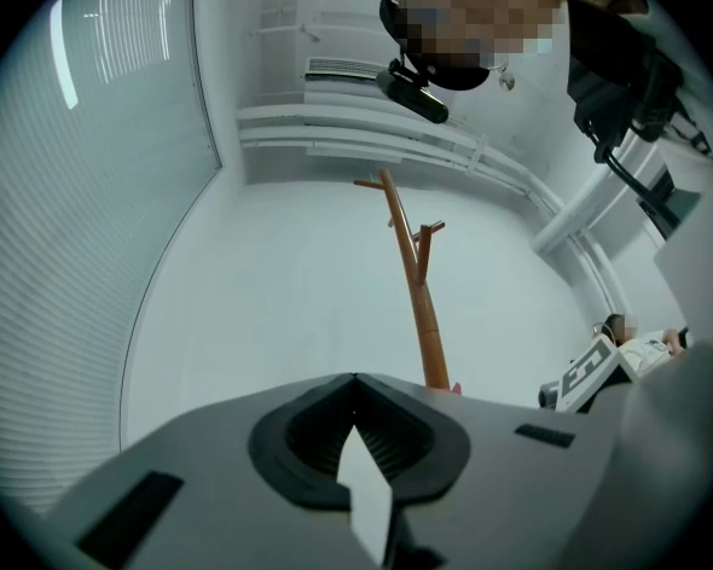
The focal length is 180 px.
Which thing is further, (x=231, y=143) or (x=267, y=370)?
(x=231, y=143)

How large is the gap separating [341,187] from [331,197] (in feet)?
0.468

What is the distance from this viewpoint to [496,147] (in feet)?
4.209

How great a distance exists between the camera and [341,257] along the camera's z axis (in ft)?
3.023

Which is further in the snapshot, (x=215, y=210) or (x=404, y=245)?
(x=215, y=210)

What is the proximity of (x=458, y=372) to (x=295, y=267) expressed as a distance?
89.5 cm

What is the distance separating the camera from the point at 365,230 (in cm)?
104.0

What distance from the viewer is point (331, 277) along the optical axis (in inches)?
33.73

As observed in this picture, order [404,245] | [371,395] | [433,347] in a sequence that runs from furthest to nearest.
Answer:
[404,245] > [433,347] > [371,395]

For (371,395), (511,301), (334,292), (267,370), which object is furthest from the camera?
(511,301)

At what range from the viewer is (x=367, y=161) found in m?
1.436

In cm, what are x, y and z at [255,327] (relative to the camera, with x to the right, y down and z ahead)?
(-41.7, 17.8, 68.4)

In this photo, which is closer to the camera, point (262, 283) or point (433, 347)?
point (433, 347)

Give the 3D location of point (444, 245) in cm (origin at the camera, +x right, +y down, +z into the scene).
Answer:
(53.7, -24.2, 105.1)

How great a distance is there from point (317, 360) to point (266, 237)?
70.0 cm

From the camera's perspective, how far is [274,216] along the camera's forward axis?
1.001 metres

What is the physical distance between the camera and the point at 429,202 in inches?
50.06

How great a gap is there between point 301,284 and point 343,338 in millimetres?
314

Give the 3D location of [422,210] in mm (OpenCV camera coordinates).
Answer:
(463, -522, 1197)

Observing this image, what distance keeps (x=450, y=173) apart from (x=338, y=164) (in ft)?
3.726

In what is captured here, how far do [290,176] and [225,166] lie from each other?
511 millimetres

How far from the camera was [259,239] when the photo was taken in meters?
0.903

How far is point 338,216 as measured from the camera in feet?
3.499
